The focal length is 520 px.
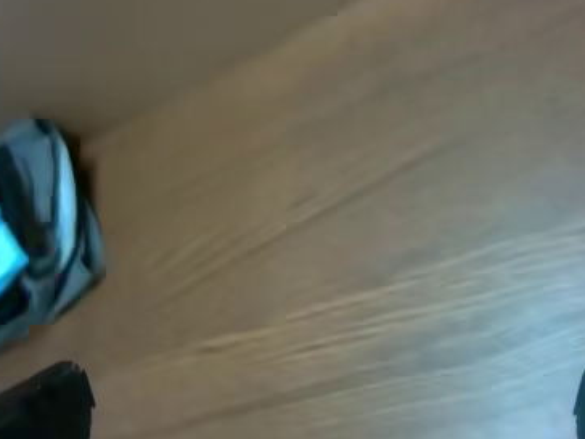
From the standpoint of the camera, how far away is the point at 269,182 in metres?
0.60

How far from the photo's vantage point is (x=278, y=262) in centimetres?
54.9

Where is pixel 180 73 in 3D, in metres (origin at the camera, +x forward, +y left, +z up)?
(0.727, 0.153, 0.202)

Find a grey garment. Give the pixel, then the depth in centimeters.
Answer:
(61,227), 69.7 centimeters

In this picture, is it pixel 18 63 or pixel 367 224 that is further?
pixel 18 63

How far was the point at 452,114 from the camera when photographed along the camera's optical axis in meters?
0.51

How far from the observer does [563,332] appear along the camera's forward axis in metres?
0.39

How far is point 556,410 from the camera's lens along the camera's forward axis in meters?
0.37

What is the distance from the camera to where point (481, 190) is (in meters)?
0.47

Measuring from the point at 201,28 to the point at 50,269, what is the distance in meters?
0.35

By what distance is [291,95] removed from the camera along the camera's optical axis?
639 mm

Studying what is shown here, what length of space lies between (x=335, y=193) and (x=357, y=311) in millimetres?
130

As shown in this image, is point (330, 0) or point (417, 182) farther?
point (330, 0)

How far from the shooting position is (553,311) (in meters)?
0.40

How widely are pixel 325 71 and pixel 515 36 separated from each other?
0.22 m

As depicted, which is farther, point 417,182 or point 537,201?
point 417,182

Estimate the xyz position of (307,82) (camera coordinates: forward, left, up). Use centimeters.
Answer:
(63.2, -2.0, 16.7)

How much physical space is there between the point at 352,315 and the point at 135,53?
0.45 meters
